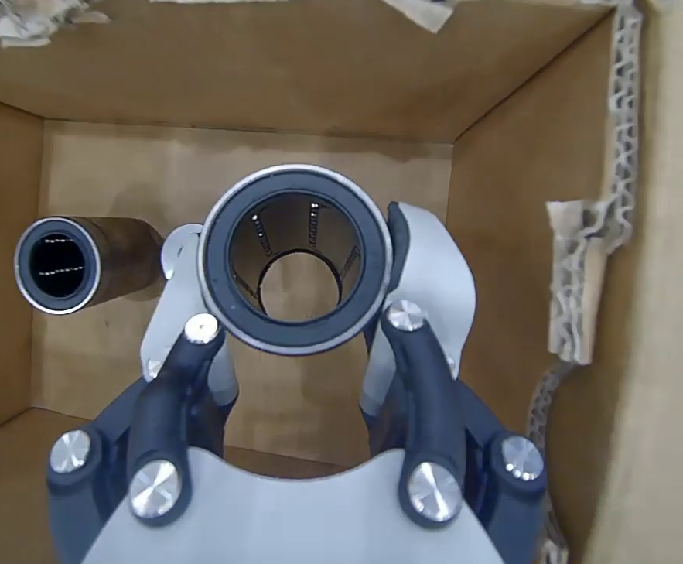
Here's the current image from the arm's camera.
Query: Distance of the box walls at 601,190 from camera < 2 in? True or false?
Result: false
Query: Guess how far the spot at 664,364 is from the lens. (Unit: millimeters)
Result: 89 mm
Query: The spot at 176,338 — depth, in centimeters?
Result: 9.0 cm
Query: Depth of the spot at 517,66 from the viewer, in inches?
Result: 4.5 in
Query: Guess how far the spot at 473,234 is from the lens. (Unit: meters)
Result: 0.188 m
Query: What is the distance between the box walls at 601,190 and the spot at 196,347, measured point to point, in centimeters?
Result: 10.4 cm
